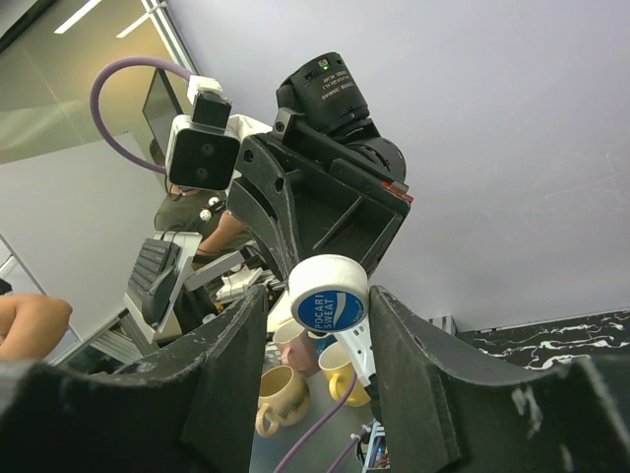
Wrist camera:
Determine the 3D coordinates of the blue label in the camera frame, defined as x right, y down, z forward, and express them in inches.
(0.1, 1.0, 5.6)
